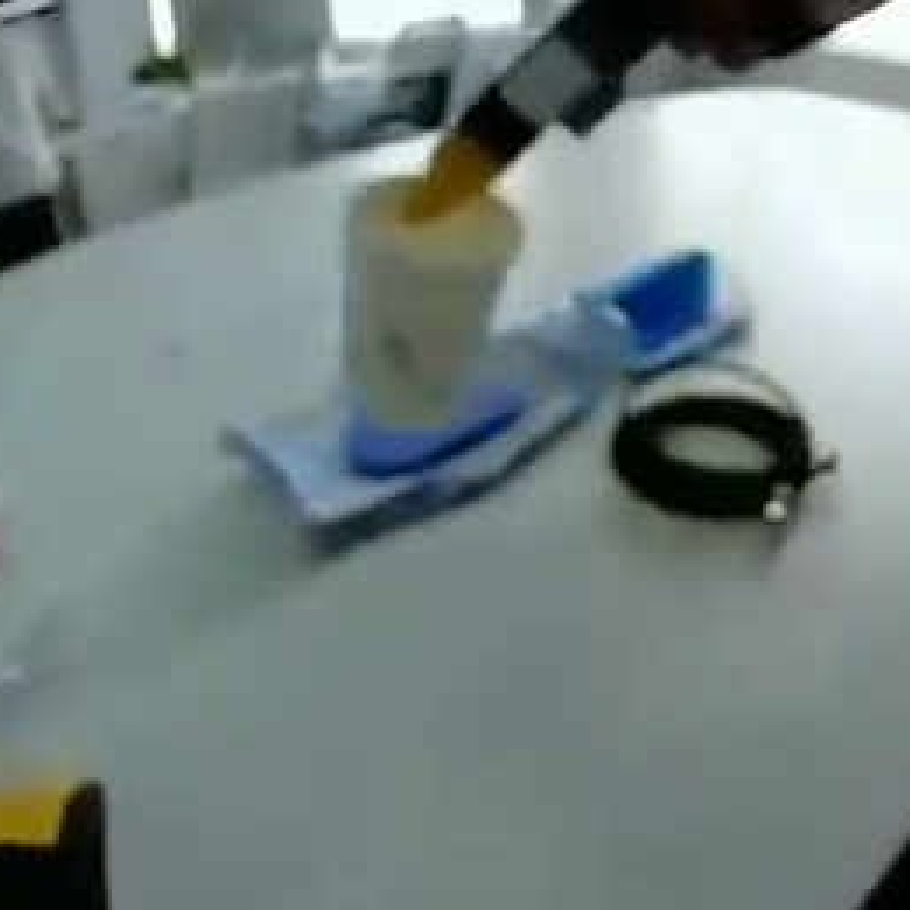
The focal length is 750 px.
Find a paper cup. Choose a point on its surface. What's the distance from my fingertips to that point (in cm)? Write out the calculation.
Where the fingertips would meet: at (498, 768), depth ≈ 12.4 cm
Paper cup: at (421, 278), depth ≈ 24.0 cm
Forward = object depth − fingertip depth = 24.0 − 12.4 = 11.6 cm
Right of the fingertips ≈ -2.8 cm
Down from the fingertips ≈ -11.8 cm
Total distance = √(forward² + right² + down²) = √(11.6² + (-2.8)² + (-11.8)²) = 16.8 cm
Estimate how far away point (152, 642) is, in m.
0.300
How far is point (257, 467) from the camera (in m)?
0.369
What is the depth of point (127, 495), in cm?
39.4
